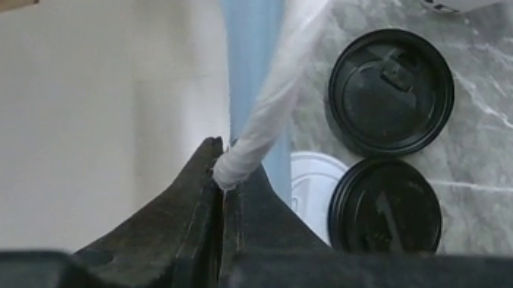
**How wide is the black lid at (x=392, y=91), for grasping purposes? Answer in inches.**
approx. 3.6 inches

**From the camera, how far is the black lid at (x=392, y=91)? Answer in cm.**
approx. 43.0 centimeters

